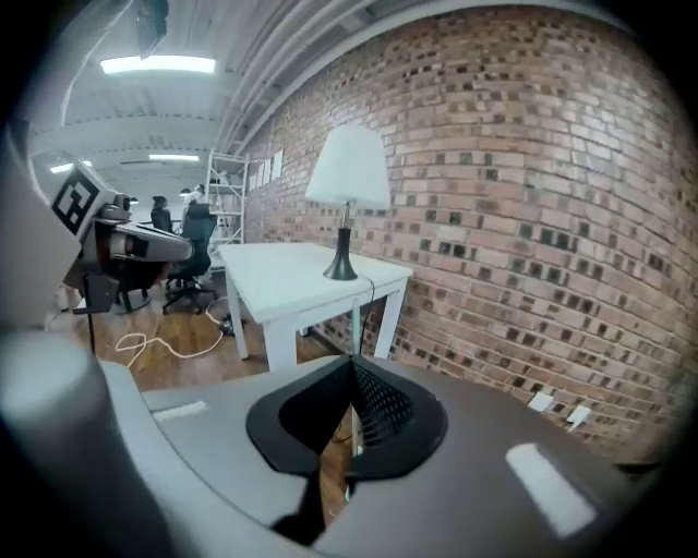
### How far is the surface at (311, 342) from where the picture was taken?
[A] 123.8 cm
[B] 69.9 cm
[A] 123.8 cm

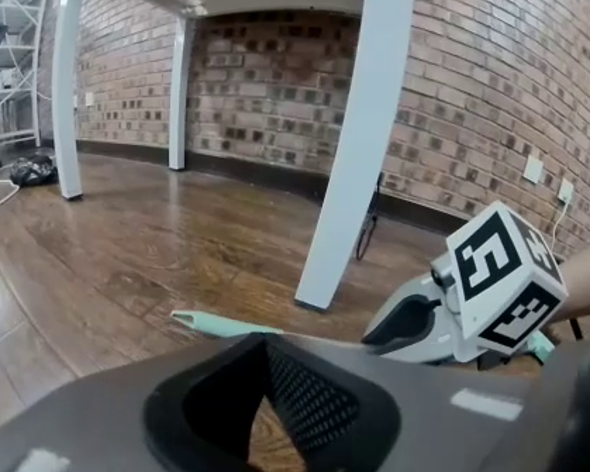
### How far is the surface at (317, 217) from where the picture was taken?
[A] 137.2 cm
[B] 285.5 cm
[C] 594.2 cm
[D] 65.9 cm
[D] 65.9 cm

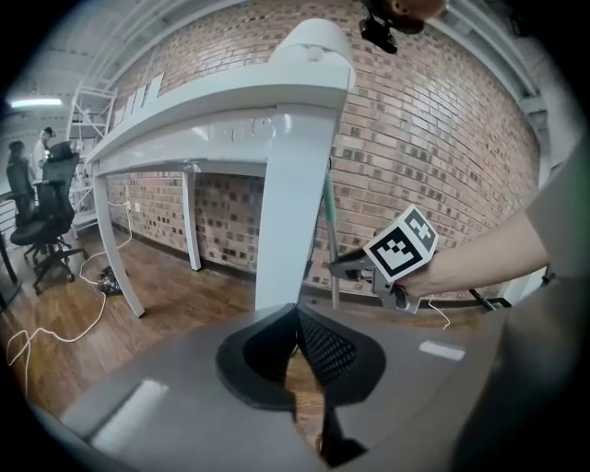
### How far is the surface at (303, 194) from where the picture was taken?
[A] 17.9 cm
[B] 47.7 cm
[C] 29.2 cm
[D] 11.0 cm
[D] 11.0 cm

